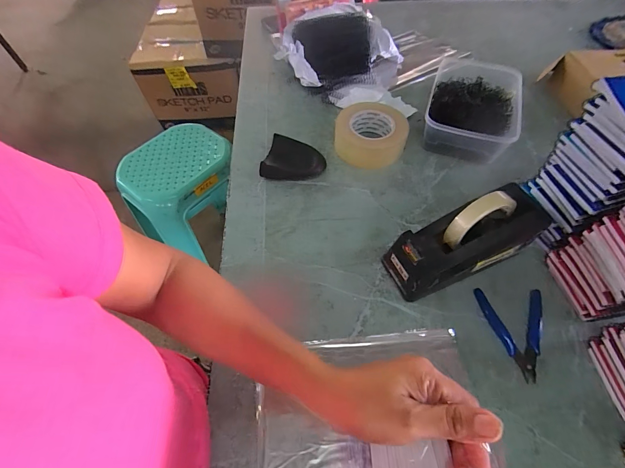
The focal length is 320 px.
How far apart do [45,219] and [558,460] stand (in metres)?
0.53

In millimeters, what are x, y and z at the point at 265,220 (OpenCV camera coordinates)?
(-77, -22, 530)

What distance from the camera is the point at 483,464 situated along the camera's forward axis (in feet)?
0.68

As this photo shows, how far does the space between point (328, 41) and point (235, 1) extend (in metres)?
0.85

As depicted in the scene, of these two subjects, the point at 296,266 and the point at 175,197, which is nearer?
the point at 296,266

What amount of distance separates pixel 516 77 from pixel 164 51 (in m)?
1.74

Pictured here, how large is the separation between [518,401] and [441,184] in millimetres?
351

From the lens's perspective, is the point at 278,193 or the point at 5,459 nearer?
the point at 5,459

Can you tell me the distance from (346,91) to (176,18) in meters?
1.77

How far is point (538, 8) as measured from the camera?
43.36 inches

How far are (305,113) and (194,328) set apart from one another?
1.776 feet

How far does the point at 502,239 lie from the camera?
16.15 inches

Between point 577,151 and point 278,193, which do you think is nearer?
point 577,151

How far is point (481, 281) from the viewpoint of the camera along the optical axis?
46.6cm

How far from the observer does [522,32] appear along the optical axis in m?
1.14

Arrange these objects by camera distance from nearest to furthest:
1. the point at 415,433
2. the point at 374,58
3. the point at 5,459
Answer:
the point at 5,459 → the point at 415,433 → the point at 374,58

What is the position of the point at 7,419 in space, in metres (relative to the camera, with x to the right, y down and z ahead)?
(-0.131, 0.080, 0.138)

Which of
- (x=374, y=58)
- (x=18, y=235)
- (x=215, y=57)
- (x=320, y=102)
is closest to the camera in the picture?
(x=18, y=235)

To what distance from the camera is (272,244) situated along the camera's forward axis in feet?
1.65

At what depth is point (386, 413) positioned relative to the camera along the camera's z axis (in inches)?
8.17

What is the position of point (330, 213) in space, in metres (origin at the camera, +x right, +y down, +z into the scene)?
(0.031, -0.034, 0.537)

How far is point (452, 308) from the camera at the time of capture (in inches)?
17.54

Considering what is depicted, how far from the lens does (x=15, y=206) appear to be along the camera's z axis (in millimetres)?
171
